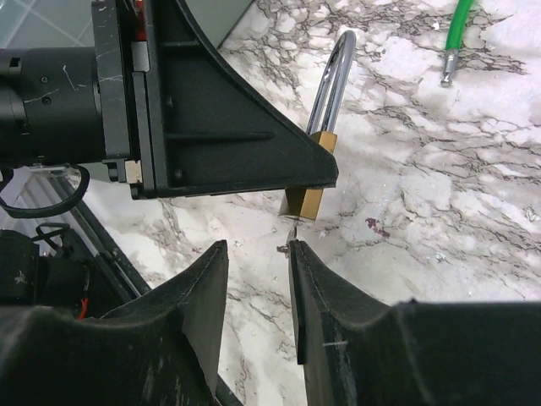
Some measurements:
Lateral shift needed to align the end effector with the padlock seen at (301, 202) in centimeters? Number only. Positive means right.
2.0
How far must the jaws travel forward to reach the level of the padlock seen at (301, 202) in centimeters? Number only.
2.5
